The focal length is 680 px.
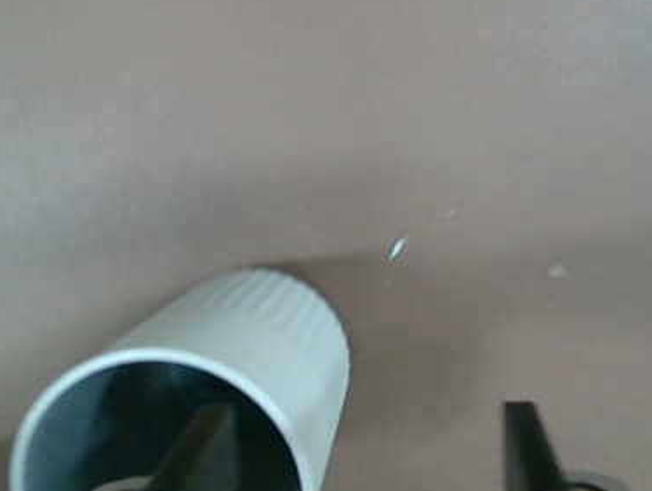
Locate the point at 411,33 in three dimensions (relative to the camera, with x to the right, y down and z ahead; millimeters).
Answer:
(32, -80, 247)

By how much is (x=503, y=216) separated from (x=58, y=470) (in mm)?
169

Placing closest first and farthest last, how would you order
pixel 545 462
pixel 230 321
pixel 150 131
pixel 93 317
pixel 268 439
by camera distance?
pixel 545 462
pixel 230 321
pixel 268 439
pixel 150 131
pixel 93 317

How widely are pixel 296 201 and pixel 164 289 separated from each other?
65 millimetres

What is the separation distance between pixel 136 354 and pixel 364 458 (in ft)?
0.445

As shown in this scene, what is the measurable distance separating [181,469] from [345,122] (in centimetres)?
15.2

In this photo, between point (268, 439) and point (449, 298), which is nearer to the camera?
point (268, 439)

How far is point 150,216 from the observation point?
270 millimetres

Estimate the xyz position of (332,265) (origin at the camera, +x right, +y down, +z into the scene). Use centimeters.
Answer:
(0.3, 0.7, 26.6)

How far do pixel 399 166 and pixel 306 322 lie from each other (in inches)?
2.74

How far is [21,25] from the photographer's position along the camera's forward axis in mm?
262

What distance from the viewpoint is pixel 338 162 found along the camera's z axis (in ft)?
0.842

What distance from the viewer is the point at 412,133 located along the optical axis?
25.3cm

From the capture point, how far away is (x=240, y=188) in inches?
10.38

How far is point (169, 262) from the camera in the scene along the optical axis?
274 mm

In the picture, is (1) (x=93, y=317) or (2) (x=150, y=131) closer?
(2) (x=150, y=131)

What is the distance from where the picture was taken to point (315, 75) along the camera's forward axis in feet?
0.823

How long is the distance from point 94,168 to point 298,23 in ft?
0.316

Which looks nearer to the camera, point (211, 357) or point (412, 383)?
point (211, 357)

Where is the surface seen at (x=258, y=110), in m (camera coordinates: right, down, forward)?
(-0.025, -0.051, 0.257)

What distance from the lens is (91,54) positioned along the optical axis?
0.261m

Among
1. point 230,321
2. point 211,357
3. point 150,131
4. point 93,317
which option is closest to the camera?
point 211,357

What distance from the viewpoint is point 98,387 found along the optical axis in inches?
8.44
